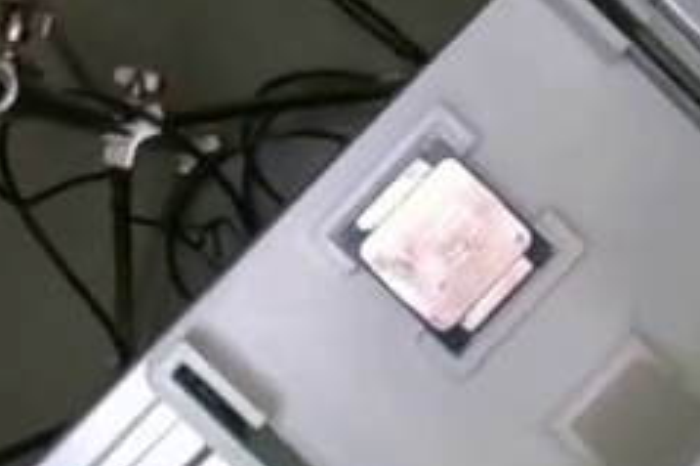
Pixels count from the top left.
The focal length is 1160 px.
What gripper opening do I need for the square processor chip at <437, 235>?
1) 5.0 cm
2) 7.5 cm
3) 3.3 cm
1
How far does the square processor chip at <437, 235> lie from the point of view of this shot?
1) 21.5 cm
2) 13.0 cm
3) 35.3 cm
3
